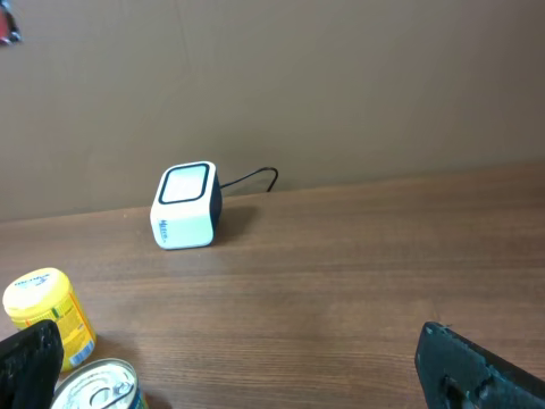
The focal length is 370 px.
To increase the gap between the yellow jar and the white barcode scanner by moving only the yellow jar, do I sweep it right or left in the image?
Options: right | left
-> left
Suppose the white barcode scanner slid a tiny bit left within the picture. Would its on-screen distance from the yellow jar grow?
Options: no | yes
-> no
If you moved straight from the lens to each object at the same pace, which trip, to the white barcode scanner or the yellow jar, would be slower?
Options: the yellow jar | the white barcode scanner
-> the white barcode scanner
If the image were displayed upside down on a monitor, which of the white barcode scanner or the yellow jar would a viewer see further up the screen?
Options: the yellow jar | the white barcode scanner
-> the yellow jar
